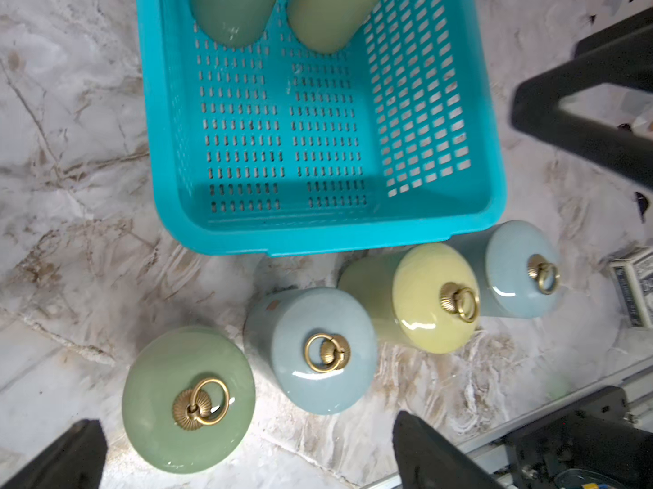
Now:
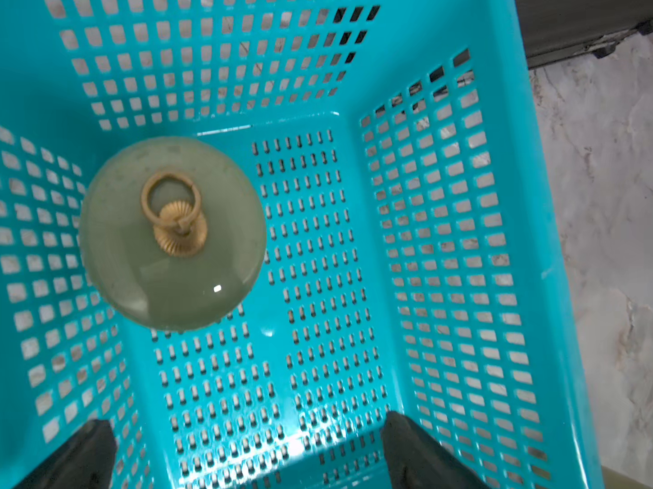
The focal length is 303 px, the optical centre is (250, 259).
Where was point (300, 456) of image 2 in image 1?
[293, 179]
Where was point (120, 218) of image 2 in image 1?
out of view
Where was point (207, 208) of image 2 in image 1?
out of view
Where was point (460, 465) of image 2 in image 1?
on the gripper
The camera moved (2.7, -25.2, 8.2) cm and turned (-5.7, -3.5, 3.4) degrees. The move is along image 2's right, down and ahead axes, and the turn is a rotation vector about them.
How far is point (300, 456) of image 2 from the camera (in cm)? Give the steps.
In image 1: (293, 179)
Lens distortion: small, but non-square pixels can throw off triangulation
Depth: about 22.7 cm
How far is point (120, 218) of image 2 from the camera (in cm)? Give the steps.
In image 1: out of view, so can't triangulate
Depth: about 11.3 cm
